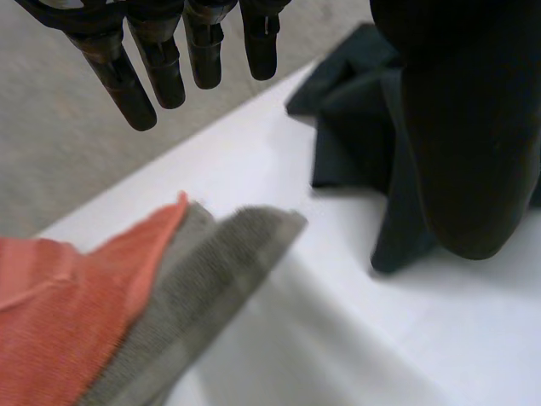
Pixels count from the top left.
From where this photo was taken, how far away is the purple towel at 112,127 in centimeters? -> no purple towel visible
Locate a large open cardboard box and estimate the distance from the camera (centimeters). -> can't see any large open cardboard box
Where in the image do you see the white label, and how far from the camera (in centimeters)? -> no white label in view
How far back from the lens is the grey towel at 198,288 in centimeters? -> 25.8 centimetres
